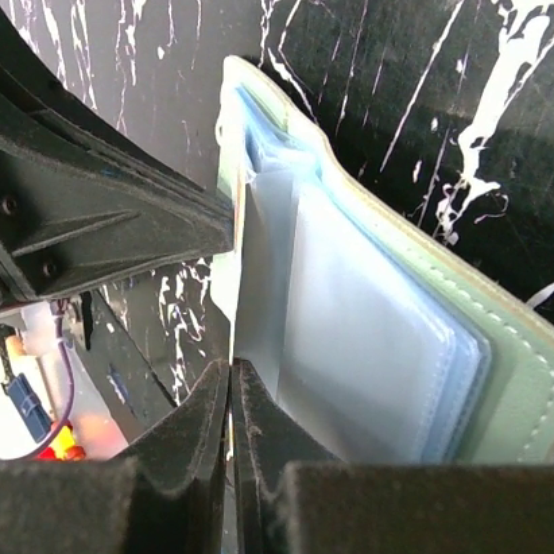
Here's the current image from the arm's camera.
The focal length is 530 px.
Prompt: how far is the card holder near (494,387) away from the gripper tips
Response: 6.8 cm

